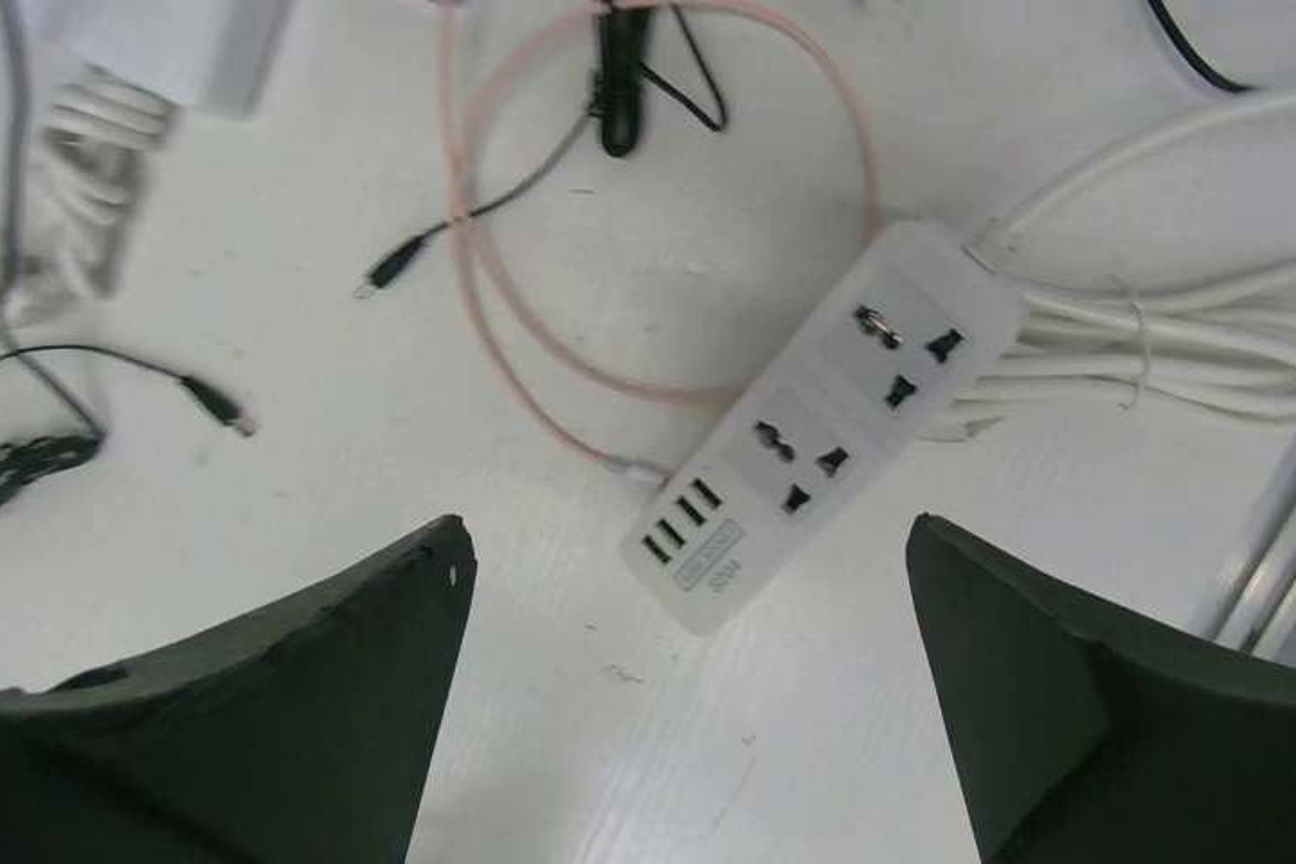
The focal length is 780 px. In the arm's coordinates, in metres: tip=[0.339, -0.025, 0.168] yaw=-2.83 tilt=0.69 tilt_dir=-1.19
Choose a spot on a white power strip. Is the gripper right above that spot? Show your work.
White power strip: pixel (913, 328)
Where the gripper would land: (717, 398)
Gap right in the picture ≈ 0.061 m
Gap up in the picture ≈ 0.032 m
Picture right, in the arm's axes = (cos(yaw), sin(yaw)) = (cos(-2.83), sin(-2.83)) = (-0.952, -0.307)
Picture up, in the arm's axes = (-sin(yaw), cos(yaw)) = (0.307, -0.952)
Move = gap right * picture right + gap up * picture up = 0.061 * (-0.952, -0.307) + 0.032 * (0.307, -0.952) = (-0.048, -0.049) m
New position = tip + move = (0.339, -0.025) + (-0.048, -0.049) = (0.291, -0.074) m
Distance to move = sqrt((-0.048)^2 + (-0.049)^2) = 0.069 m
Lined up (within 0.02 m)? 0.069 >= 0.02, so no
